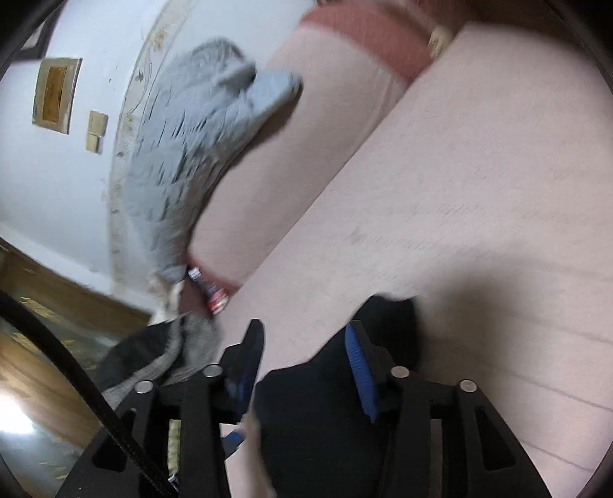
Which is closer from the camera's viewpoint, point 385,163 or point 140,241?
point 385,163

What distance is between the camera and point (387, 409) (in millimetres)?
62

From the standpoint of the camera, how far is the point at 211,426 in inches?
1.91

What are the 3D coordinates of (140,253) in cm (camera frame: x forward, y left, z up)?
(96.2, 81.7, -0.8)

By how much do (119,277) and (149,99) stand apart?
3.632 feet

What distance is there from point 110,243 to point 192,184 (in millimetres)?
884

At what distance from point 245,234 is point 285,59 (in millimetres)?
370

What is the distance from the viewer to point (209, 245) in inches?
22.04

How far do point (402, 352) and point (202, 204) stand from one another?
0.504 metres

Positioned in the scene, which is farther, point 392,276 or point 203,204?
point 203,204

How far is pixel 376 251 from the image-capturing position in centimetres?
23.9

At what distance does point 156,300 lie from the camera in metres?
0.657

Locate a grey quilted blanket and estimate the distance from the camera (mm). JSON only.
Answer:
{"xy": [190, 152], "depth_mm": 369}

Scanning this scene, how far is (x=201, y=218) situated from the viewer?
0.530 metres

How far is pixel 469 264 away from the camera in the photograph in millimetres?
146

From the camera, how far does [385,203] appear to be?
0.255m

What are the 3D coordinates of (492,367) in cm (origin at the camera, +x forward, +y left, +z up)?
(10.0, -11.7, -7.1)

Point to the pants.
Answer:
(314,414)

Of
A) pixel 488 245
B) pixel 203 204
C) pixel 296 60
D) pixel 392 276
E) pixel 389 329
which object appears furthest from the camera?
pixel 203 204
